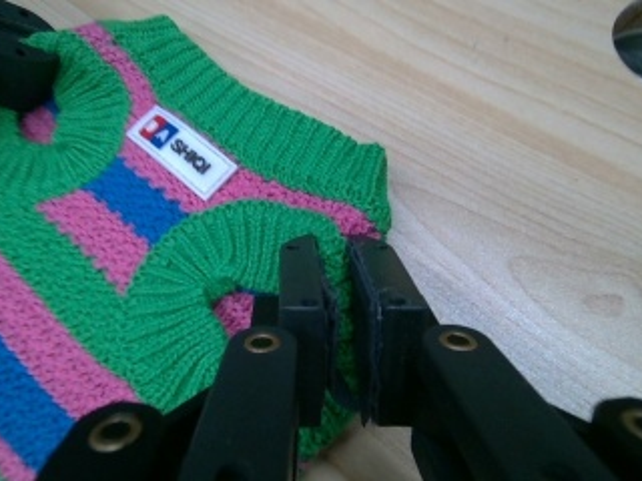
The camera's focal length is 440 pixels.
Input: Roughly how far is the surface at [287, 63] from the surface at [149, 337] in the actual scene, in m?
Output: Best guess: 0.104 m.
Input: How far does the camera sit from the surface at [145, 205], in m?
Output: I'd say 0.107 m.
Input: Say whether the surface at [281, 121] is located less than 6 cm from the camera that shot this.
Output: nope
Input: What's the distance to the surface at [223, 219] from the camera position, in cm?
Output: Estimated at 10.1 cm.
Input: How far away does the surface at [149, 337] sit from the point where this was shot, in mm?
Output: Roughly 91 mm.
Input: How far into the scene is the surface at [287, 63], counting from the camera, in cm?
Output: Maybe 14.9 cm.
